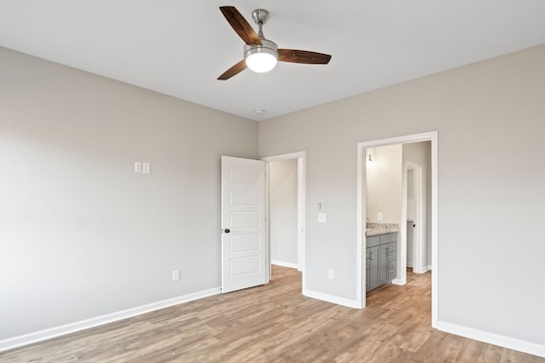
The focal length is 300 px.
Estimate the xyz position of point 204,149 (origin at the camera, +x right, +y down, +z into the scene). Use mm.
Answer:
(-989, -463, 4436)

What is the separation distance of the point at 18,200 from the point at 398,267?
510 centimetres

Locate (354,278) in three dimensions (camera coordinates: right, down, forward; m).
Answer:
(1.08, 1.27, 3.85)

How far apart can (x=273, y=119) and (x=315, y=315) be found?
10.0ft

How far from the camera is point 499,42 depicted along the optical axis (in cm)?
263

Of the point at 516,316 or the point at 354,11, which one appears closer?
the point at 354,11

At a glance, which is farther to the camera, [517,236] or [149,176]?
[149,176]

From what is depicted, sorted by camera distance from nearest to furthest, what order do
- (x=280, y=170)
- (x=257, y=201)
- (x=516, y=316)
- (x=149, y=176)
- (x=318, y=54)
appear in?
(x=318, y=54)
(x=516, y=316)
(x=149, y=176)
(x=257, y=201)
(x=280, y=170)

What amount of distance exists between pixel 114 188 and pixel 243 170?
1.86m

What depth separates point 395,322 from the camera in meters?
3.32

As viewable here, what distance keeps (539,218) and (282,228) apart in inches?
181

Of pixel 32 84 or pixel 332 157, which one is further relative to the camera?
pixel 332 157

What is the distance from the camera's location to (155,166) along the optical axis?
3.90 m

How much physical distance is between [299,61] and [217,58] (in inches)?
42.1

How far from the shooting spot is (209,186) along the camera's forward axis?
445 cm

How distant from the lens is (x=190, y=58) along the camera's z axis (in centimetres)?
302

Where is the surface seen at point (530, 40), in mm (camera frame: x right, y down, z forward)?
(2266, -1233, 2584)

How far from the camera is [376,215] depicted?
5413 mm

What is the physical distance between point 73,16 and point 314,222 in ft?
11.3

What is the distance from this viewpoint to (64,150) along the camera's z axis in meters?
3.19

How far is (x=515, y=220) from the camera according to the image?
2.71 meters

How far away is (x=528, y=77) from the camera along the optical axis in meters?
2.70

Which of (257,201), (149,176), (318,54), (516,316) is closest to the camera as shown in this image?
(318,54)
